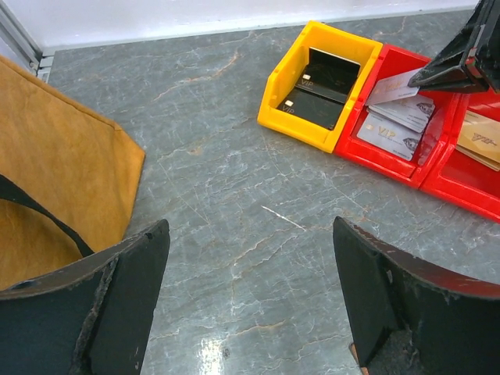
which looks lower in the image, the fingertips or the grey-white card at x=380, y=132 The fingertips.
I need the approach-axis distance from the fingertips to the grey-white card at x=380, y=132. About 0.285 metres.
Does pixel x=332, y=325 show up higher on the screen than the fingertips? No.
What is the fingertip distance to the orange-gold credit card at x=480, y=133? About 0.445 metres.
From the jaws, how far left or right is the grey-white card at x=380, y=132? Right by 0.196 metres.
